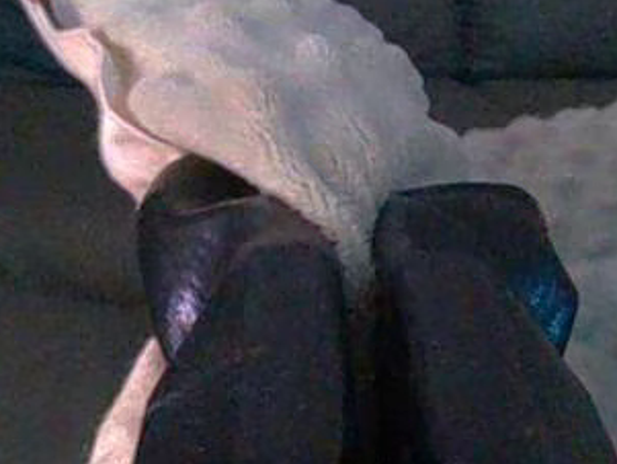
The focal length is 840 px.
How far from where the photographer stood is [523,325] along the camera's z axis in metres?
0.07

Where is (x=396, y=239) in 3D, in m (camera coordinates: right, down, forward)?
(0.009, 0.001, 0.084)

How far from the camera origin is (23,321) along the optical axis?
432 mm

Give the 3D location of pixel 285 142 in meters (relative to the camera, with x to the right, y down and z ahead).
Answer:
(-0.003, -0.010, 0.096)

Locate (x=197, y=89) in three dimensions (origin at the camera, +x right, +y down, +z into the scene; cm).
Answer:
(-1.4, -1.9, 10.7)

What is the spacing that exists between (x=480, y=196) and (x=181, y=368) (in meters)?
0.04

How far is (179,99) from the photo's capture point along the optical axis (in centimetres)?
10.6

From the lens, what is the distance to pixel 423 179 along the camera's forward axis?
0.341ft

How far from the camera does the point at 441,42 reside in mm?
798

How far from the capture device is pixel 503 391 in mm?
63

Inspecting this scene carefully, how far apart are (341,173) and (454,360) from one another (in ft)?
0.12

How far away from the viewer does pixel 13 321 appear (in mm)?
429

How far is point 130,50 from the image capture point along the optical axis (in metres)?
0.12

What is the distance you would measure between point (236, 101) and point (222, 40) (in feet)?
0.06

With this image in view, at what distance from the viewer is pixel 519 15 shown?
0.81m
